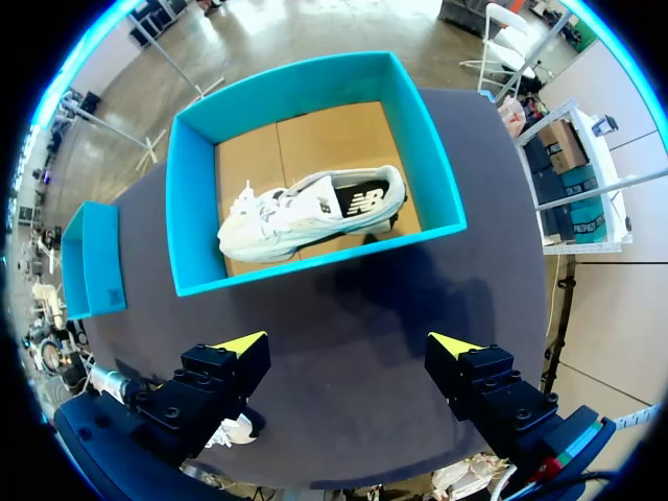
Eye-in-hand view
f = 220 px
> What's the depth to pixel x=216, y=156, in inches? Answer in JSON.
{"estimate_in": 14.0}
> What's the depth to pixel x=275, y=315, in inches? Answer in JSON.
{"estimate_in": 14.3}
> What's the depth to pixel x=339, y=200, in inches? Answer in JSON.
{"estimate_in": 12.6}
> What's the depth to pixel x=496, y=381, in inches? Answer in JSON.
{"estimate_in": 2.5}
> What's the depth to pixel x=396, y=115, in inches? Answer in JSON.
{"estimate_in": 12.3}
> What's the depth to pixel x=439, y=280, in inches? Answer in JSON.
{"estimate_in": 14.3}
